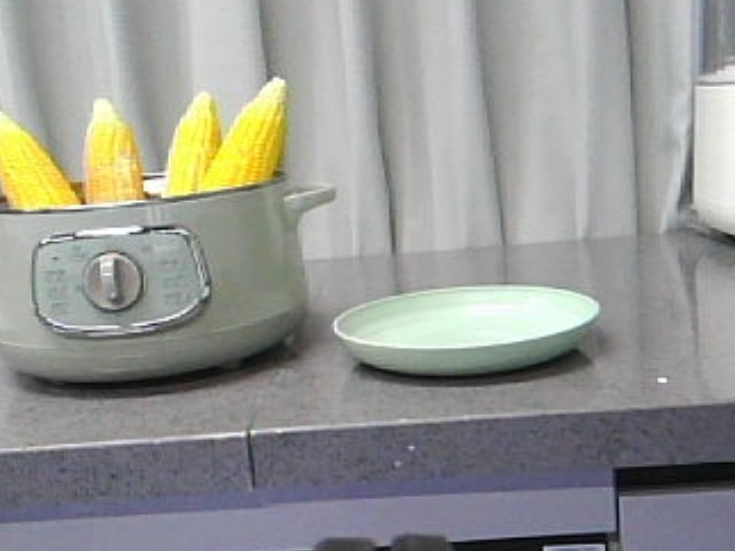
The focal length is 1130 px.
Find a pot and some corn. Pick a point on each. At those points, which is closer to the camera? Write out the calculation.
Pot: pixel (149, 288), depth ≈ 78.2 cm
Corn: pixel (32, 181), depth ≈ 88.9 cm
Depths: 78.2 < 88.9
Closer to the camera: pot
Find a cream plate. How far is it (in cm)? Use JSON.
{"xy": [458, 329], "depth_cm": 89.2}
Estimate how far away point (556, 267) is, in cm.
116.6
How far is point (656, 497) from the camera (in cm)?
73.7
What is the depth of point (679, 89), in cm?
128.0
